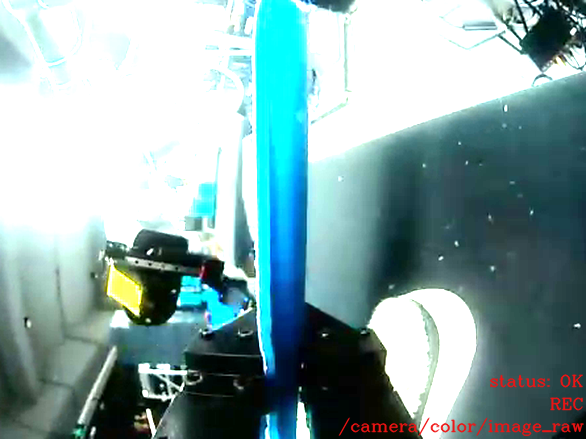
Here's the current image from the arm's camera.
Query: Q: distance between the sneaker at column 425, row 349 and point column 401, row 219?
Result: 12.6 centimeters
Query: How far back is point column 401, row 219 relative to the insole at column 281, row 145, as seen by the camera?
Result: 17.8 centimeters
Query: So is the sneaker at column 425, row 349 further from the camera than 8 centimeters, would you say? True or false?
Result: true
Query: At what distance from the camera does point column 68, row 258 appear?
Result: 348.8 centimeters
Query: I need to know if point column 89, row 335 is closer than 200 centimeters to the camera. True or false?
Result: false
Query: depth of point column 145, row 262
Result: 24.6 centimeters
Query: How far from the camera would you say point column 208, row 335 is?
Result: 8.4 centimeters
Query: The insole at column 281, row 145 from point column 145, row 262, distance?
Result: 24.1 centimeters
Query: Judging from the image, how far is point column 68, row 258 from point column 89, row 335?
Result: 158.1 centimeters
